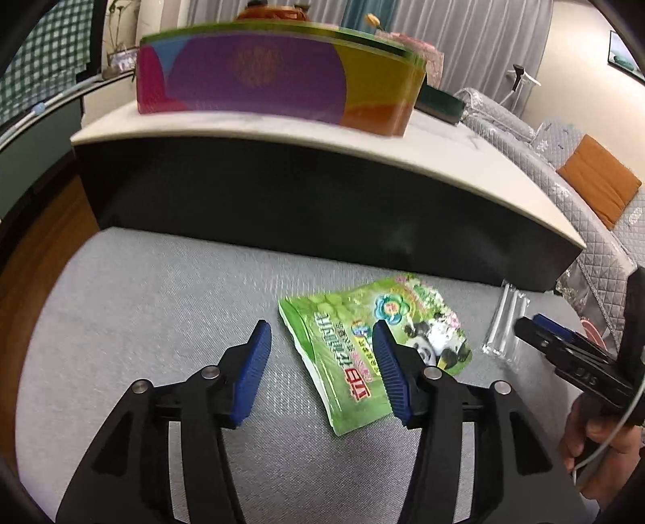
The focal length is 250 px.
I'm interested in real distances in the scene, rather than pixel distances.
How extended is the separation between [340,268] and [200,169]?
133mm

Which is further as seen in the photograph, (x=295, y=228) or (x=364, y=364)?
(x=295, y=228)

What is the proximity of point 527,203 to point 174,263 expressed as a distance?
0.327 metres

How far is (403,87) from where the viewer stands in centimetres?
13.9

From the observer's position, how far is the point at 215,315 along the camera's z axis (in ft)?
0.509

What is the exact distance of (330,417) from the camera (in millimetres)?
120

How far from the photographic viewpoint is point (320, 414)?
128mm

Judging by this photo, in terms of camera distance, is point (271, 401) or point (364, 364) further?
point (364, 364)

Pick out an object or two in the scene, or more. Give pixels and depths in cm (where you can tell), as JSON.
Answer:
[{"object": "green snack wrapper", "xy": [363, 343], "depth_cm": 16.3}, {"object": "multicoloured box", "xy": [274, 77], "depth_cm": 13.3}, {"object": "grey quilted sofa", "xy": [591, 231]}, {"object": "grey mat", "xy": [161, 306], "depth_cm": 14.8}]

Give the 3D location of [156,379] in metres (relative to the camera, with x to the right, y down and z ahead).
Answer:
(-0.103, 0.072, 0.116)

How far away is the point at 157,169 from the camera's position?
0.146m

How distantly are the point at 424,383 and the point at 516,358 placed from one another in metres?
0.200

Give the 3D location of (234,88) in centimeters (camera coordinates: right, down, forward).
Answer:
(-6.3, -12.5, 13.8)

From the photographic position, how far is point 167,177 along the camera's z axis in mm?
151

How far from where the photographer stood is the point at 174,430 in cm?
9.9

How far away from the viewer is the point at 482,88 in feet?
4.496

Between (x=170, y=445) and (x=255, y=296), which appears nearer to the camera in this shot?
(x=170, y=445)

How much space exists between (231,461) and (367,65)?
0.843 ft
